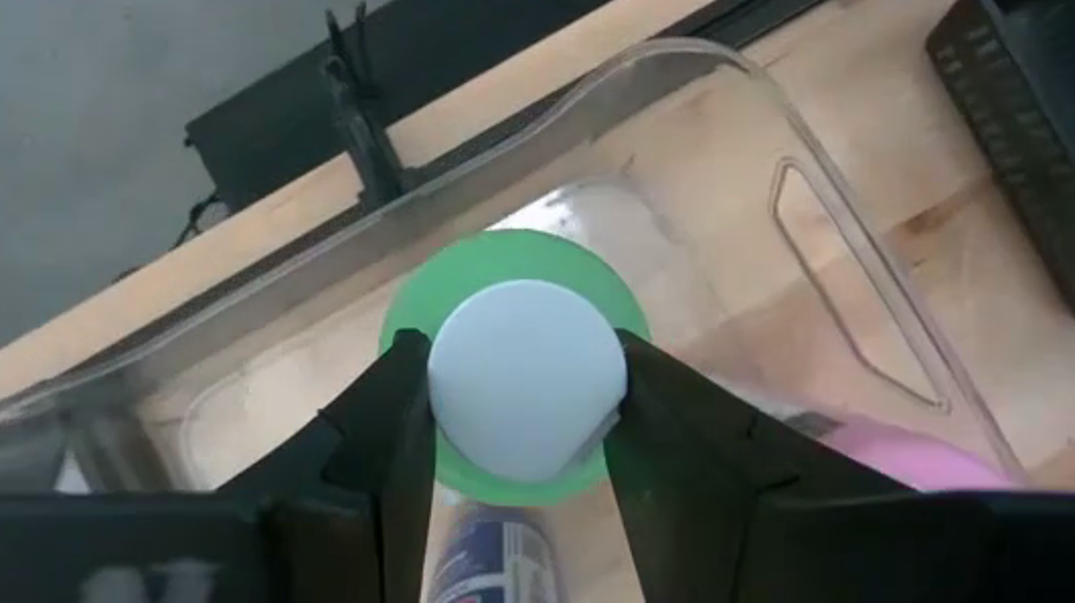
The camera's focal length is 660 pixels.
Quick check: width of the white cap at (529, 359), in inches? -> 1.1 inches
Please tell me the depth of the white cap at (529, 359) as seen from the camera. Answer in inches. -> 3.5 inches
